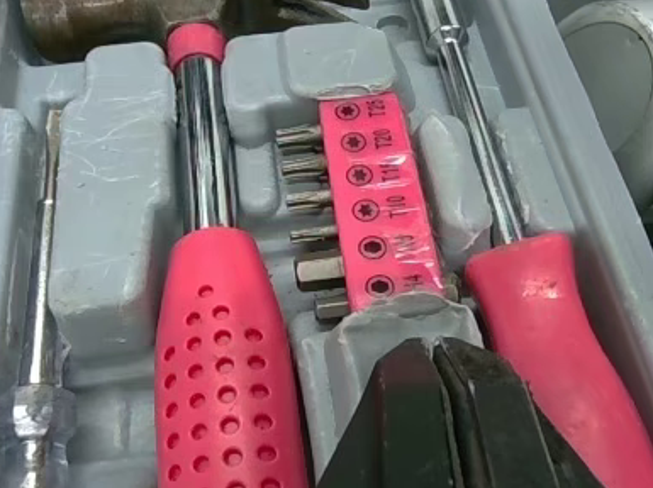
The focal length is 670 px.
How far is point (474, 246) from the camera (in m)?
0.115
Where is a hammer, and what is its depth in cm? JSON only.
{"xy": [209, 395], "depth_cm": 9.7}
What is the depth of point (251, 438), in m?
0.095
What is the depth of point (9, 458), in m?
0.099
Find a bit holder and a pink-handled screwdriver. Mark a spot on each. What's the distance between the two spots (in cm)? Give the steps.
Bit holder: at (367, 209), depth ≈ 11.6 cm
Pink-handled screwdriver: at (575, 377), depth ≈ 9.9 cm
Gap across the image ≈ 4.1 cm
Depth gap = 11.6 − 9.9 = 1.7 cm
Total distance = √(gap across the image² + depth gap²) = √(4.1² + 1.7²) = 4.4 cm
